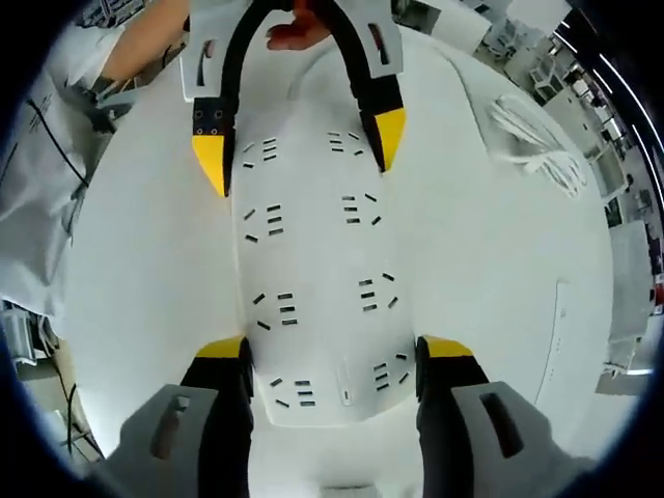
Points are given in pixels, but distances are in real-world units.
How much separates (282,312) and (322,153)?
0.09 m

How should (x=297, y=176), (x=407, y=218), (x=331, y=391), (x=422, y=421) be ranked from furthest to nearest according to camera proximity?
(x=407, y=218) → (x=297, y=176) → (x=331, y=391) → (x=422, y=421)

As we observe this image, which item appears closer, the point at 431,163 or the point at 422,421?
the point at 422,421

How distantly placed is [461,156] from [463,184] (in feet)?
0.11

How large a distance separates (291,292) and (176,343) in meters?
0.10

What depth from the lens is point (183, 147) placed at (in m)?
0.14

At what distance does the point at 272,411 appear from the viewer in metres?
0.09

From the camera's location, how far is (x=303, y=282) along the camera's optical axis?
106mm

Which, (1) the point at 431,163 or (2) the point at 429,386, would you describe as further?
(1) the point at 431,163

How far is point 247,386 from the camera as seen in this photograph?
0.07 meters

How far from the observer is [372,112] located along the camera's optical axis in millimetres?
109

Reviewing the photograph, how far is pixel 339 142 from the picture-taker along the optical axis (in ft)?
0.42

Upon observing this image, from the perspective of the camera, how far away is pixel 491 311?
0.14 metres

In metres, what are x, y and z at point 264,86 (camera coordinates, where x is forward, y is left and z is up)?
(0.163, 0.067, 0.154)

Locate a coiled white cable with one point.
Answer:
(540, 145)

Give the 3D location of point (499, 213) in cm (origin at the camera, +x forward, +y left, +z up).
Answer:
(16.4, -15.8, 3.1)

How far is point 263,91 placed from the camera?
0.16m

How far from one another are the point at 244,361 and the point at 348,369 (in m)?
0.05
